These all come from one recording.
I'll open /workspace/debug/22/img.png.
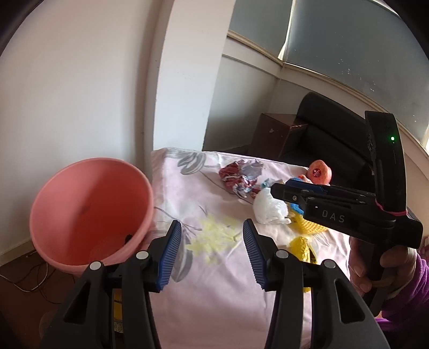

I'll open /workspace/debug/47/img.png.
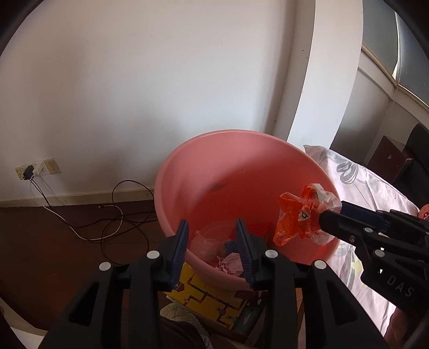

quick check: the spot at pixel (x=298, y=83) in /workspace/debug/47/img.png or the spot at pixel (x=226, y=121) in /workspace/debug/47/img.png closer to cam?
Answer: the spot at pixel (x=298, y=83) in /workspace/debug/47/img.png
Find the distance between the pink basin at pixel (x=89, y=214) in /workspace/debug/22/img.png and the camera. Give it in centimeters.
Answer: 29.4cm
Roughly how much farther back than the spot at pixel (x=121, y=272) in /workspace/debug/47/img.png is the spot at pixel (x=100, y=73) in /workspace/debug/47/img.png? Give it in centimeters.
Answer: 27.5cm
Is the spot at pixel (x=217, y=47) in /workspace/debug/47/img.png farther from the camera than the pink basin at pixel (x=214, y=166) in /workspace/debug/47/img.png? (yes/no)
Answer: yes
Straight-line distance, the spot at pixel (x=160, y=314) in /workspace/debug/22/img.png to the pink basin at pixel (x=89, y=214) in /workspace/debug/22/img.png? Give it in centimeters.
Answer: 29.1cm
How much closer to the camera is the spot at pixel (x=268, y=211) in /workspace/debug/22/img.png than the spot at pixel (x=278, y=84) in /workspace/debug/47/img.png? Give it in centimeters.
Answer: 24.1cm
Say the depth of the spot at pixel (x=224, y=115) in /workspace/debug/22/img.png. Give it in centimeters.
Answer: 114.3cm
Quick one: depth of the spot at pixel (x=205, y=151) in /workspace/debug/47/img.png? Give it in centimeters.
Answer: 24.3cm
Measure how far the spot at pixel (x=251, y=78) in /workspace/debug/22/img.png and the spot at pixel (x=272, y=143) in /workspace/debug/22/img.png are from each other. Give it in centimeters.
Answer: 66.4cm
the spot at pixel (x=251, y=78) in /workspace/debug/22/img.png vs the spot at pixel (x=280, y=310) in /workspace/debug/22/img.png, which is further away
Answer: the spot at pixel (x=251, y=78) in /workspace/debug/22/img.png
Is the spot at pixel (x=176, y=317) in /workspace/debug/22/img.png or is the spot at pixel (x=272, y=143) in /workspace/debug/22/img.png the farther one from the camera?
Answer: the spot at pixel (x=272, y=143) in /workspace/debug/22/img.png
